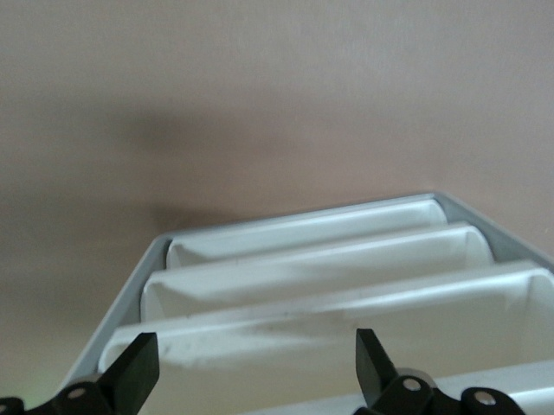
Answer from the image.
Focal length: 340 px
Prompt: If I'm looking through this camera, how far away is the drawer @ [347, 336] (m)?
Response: 0.20 m

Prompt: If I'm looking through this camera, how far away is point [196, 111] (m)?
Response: 0.28 m

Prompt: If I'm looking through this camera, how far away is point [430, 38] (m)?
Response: 0.27 m

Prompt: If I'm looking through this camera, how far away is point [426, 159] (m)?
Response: 0.31 m

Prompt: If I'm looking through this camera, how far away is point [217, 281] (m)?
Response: 0.25 m

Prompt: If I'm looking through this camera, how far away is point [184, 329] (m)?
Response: 0.19 m

